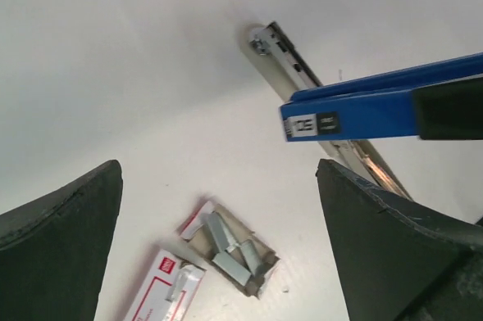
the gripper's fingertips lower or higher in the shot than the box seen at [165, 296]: higher
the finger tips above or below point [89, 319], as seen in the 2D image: above
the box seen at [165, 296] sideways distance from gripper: 42 millimetres left
